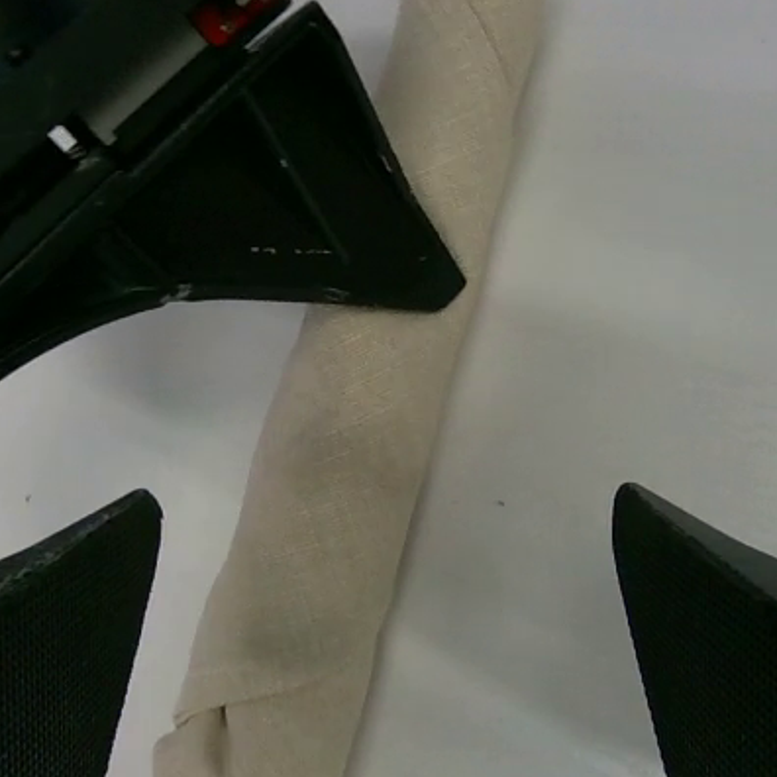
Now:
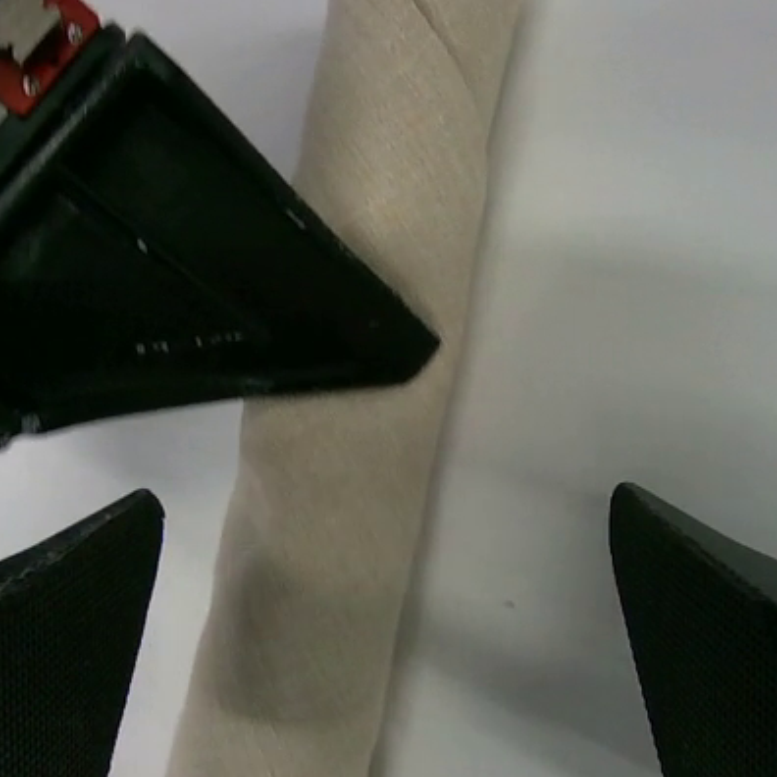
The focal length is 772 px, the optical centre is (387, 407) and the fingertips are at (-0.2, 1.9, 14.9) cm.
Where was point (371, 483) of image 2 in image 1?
[405, 387]
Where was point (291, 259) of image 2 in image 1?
[374, 197]
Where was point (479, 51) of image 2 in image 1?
[515, 64]
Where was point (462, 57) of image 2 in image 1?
[505, 65]
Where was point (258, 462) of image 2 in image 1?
[313, 358]
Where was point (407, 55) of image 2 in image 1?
[468, 56]
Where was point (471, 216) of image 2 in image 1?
[498, 188]
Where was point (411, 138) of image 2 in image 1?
[465, 119]
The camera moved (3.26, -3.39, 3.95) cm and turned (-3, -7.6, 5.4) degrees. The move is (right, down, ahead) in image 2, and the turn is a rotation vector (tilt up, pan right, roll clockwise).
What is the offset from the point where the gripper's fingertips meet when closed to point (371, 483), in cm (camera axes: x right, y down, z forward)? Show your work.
Same point in image 1: (405, 387)
Lens distortion: small
Without the rotation = (405, 387) rotated by (3, 7.6, -5.4) degrees = (505, 339)
Parallax in y = 339 - 483 = -144 px
Pixels from centre = 339 - 407 = -68 px
Depth = (focal length × move down - pixels from centre × move ahead) / parallax = (772 × (-3.39) - (-68) × 3.95) / (-144) = (-2617.08 - (-268.6)) / (-144) = -2348.48 / (-144) = 16.3 cm
Right of the camera = (x - centre x) × depth / focal length = (371 - 387) × 16.3 / 772 = -0.3 cm
Down from the camera = (y - centre y) × depth / focal length = (483 - 407) × 16.3 / 772 = 1.6 cm
Offset = (right, down, depth) - fingertips = (-0.3, 1.6, 16.3) - (-0.2, 1.9, 14.9) = (-0.1, -0.3, 1.4) cm
Is that point where the fingertips would close? maybe
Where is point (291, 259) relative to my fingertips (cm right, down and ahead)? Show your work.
Same point in image 1: (374, 197)
Lens distortion: small
Without the rotation = (374, 197) rotated by (3, 7.6, -5.4) degrees = (455, 149)
Parallax in x = 455 - 291 = 164 px
Pixels from centre = 455 - 387 = 68 px
Depth = (focal length × move right - pixels from centre × move ahead) / parallax = (772 × 3.26 - 68 × 3.95) / 164 = (2516.72 - 268.6) / 164 = 2248.12 / 164 = 13.7 cm
Right of the camera = (x - centre x) × depth / focal length = (291 - 387) × 13.7 / 772 = -1.7 cm
Down from the camera = (y - centre y) × depth / focal length = (259 - 407) × 13.7 / 772 = -2.6 cm
Offset = (right, down, depth) - fingertips = (-1.7, -2.6, 13.7) - (-0.2, 1.9, 14.9) = (-1.5, -4.5, -1.2) cm
Is that point where the fingertips would close? no
